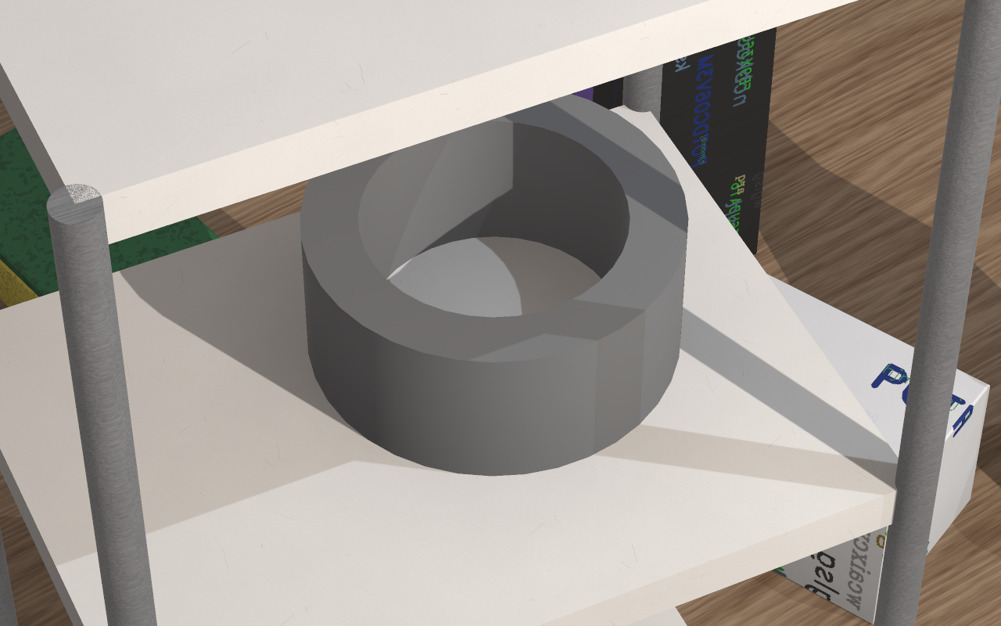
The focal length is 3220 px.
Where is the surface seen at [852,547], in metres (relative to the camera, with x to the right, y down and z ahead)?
(0.123, 0.082, 1.120)

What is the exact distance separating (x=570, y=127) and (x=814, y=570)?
0.28 meters

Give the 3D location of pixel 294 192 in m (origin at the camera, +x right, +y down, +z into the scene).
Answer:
(-0.082, -0.048, 1.287)

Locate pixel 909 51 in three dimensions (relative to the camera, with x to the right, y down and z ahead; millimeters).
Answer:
(171, -109, 1343)

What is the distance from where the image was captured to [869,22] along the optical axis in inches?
53.35

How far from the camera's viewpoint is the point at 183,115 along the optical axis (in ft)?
2.28

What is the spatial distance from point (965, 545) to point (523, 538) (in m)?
0.33

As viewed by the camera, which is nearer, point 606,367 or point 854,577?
point 606,367

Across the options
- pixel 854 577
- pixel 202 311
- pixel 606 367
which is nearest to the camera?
pixel 606 367

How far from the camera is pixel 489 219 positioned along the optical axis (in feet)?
3.13

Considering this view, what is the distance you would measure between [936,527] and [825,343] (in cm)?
7.9

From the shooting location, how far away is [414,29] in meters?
0.71

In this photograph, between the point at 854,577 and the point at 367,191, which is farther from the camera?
the point at 854,577

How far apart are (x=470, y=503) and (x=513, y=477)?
0.01 m

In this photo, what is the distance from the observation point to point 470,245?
0.96m

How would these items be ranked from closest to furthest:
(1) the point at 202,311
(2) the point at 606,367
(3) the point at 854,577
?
(2) the point at 606,367 < (1) the point at 202,311 < (3) the point at 854,577

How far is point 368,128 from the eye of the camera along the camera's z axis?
2.295 ft

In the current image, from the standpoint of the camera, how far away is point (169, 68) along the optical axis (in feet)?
2.31

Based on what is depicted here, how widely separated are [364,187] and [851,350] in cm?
29.2

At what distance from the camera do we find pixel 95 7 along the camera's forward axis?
28.23 inches

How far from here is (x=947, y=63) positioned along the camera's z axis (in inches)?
52.68

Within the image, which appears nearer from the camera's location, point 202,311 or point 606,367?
point 606,367

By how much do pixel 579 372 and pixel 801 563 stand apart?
0.963ft
